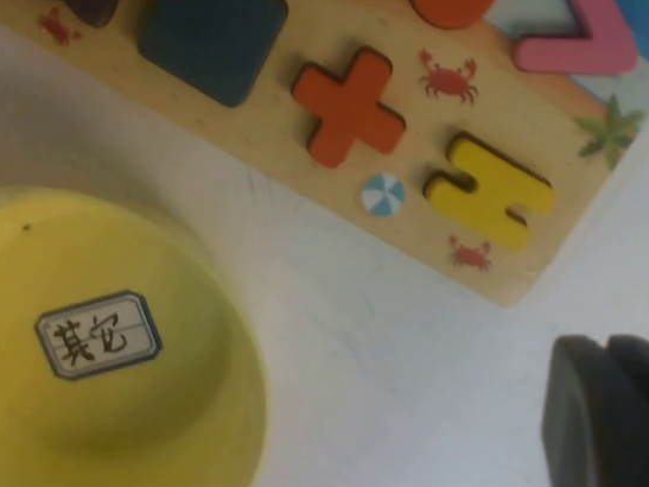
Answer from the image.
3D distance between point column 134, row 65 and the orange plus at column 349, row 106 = 7cm
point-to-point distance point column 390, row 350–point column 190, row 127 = 10cm
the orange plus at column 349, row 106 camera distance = 22cm
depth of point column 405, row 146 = 22cm
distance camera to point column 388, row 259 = 24cm
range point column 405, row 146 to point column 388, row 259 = 4cm
